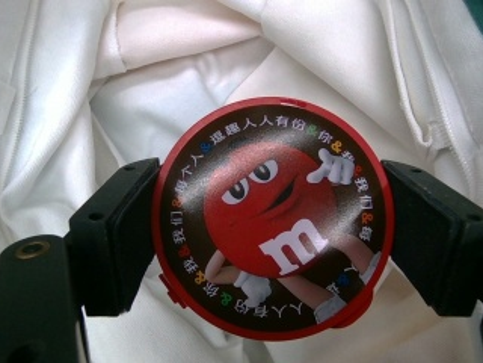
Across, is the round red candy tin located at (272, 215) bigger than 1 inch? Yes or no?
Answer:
yes
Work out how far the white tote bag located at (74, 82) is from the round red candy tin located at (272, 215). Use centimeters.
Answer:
approximately 15.2 centimeters
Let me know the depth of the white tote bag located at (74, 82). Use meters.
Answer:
approximately 0.173 meters
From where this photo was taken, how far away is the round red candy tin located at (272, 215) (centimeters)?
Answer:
approximately 7.3 centimeters
